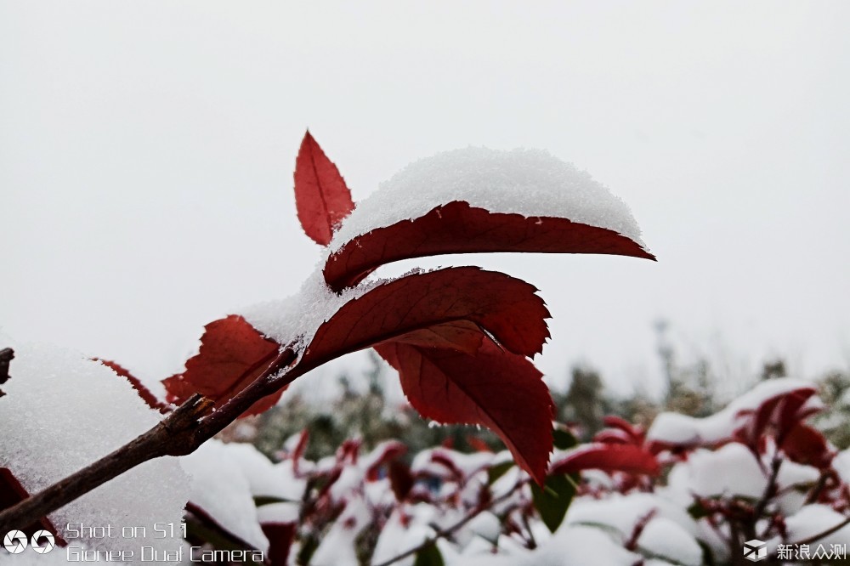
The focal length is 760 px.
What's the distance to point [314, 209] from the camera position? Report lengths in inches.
7.2

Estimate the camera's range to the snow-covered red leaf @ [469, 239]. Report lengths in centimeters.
12.6

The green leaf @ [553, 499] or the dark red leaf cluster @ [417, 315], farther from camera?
green leaf

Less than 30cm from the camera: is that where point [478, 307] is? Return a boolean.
true

